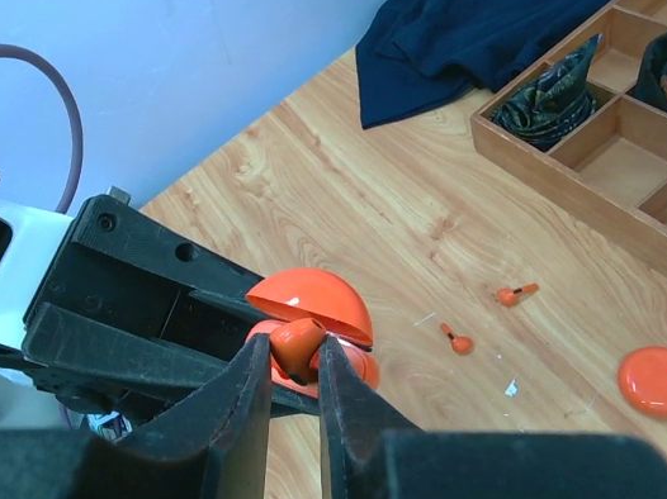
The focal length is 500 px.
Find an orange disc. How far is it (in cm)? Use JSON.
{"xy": [660, 381], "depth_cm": 33.1}
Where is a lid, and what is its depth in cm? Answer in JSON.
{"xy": [291, 294], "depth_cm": 16.0}
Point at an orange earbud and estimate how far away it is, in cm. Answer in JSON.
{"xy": [507, 296], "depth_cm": 41.0}
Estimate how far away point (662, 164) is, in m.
0.421
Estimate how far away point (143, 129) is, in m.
0.628
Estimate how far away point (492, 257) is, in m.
0.442
